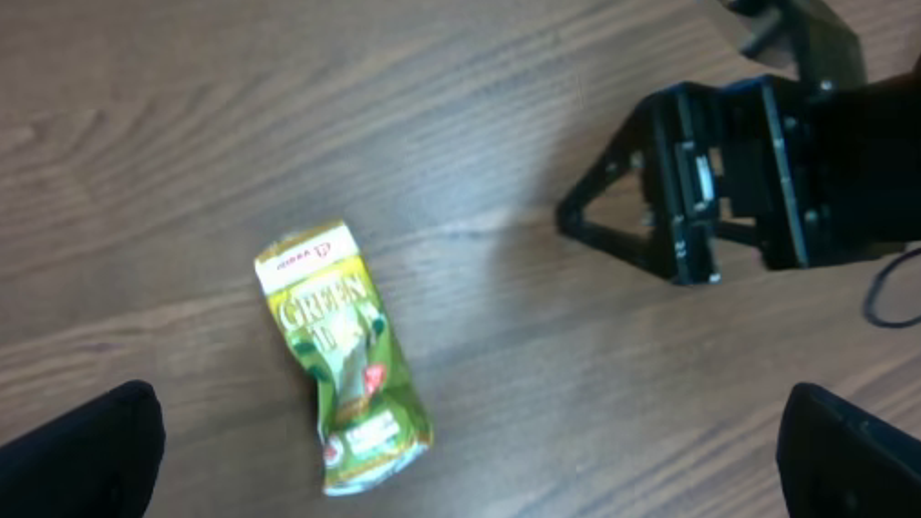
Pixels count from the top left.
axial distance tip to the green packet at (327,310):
18 centimetres
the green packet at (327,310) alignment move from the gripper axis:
Left by 7 centimetres / down by 11 centimetres
